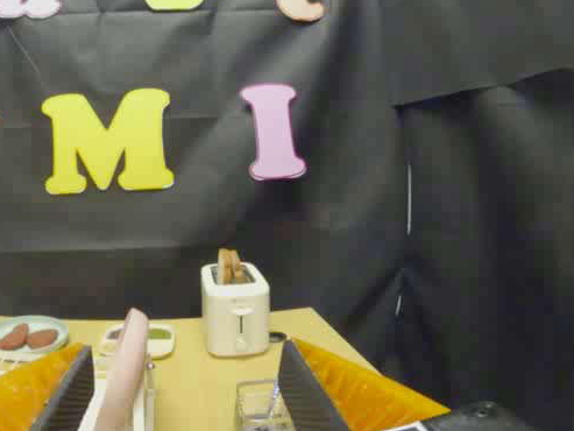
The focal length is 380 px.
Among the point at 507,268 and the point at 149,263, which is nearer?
the point at 507,268

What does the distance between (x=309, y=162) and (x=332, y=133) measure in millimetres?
126

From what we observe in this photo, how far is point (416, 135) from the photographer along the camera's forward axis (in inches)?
42.01

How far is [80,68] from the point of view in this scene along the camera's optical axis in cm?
81.9

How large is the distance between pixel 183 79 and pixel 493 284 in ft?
3.34

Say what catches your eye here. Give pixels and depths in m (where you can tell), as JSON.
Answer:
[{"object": "small clear mesh basket", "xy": [264, 421]}, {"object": "small white dish", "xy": [157, 339]}, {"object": "pink plate", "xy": [125, 371]}, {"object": "grey plate", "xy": [26, 336], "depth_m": 0.621}, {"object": "white toaster", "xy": [235, 308], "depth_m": 0.665}]

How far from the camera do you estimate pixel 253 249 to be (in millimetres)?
1016

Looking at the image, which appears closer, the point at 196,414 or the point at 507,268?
the point at 196,414

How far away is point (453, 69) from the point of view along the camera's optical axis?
876 millimetres

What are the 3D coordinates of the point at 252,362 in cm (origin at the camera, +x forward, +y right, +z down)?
(66.7, -5.2, 32.3)

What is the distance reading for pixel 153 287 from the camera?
93.1 centimetres

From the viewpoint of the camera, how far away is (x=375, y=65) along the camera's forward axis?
1084mm

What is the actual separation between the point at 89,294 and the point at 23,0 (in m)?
1.02

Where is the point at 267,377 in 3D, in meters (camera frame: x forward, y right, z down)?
(0.611, -0.019, 0.330)

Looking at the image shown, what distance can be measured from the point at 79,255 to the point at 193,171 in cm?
39.7

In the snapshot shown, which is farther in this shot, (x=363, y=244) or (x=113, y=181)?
(x=363, y=244)

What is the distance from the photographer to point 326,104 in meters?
1.05

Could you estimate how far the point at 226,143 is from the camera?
3.193 ft
